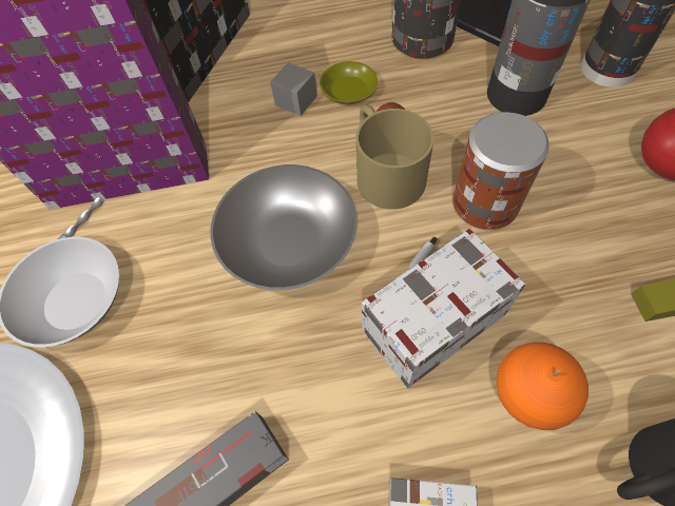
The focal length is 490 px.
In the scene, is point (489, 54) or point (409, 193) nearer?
point (409, 193)

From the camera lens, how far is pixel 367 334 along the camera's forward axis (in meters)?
0.48

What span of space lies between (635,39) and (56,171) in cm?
67.6

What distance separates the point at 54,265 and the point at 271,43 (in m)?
0.42

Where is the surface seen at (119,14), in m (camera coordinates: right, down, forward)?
(-0.177, -0.194, 0.395)

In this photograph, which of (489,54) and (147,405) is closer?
(147,405)

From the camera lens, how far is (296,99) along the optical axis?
24.03 inches

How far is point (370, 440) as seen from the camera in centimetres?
44.0

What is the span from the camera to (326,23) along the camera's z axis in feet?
2.37

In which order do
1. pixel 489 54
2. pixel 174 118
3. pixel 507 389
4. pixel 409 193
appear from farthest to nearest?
pixel 489 54 → pixel 409 193 → pixel 174 118 → pixel 507 389

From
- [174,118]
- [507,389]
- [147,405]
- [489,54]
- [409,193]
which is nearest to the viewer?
[507,389]

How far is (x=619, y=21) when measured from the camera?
563 millimetres

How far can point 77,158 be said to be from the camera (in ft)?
1.71

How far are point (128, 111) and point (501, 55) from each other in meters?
0.42

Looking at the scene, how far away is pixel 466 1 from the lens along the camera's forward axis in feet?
2.33

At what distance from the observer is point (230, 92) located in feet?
2.18

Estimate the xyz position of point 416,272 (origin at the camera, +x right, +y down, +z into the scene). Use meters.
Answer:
(0.070, 0.017, 0.434)

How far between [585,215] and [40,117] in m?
0.57

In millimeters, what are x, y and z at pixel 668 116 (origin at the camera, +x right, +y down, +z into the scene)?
(354, -146, 520)

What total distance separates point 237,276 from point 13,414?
0.817ft

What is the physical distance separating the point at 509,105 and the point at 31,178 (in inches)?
22.26

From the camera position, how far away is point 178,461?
1.444 ft
